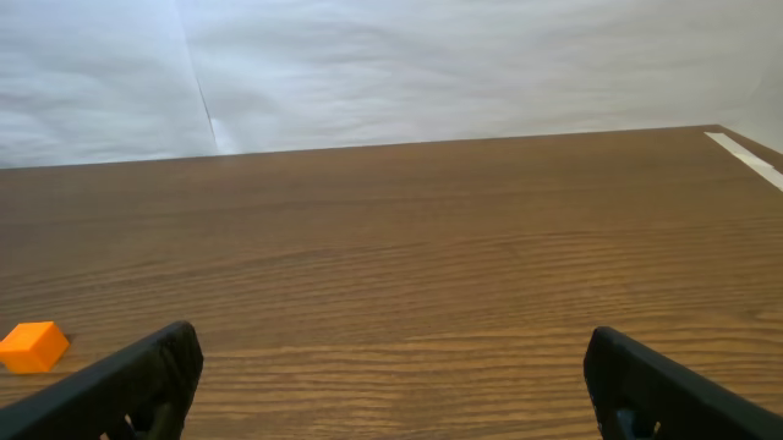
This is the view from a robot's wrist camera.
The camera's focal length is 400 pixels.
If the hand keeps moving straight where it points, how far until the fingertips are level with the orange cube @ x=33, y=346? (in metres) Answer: Around 0.135 m forward.
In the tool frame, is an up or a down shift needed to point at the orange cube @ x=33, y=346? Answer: The gripper should go down.
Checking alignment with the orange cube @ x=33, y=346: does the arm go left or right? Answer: That's left.
